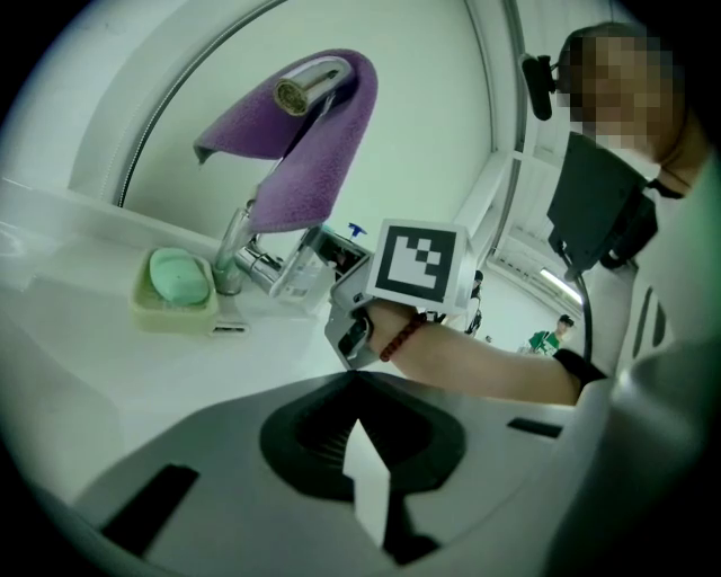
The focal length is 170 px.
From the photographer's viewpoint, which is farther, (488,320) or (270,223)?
(488,320)

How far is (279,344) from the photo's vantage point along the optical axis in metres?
0.218

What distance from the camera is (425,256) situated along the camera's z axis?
0.112m

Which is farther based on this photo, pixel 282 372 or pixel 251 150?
pixel 282 372

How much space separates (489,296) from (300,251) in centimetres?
412.9

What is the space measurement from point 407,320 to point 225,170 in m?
0.455

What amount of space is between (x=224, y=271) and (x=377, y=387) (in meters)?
0.211

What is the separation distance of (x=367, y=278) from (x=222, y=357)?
18.0 cm

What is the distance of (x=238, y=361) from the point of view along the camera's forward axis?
16.3 cm

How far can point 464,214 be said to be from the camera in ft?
4.018

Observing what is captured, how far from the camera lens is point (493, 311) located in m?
3.058

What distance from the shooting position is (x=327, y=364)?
257 millimetres

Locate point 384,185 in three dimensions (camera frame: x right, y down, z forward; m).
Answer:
(0.099, -0.415, 0.605)

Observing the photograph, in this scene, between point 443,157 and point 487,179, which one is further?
point 487,179

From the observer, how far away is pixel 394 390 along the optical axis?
80mm

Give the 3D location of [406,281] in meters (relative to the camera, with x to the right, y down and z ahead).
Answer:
(0.033, -0.007, 0.117)

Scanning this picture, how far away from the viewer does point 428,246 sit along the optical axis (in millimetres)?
112

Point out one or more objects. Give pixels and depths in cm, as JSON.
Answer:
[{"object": "chrome faucet", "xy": [242, 254], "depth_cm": 17.3}]
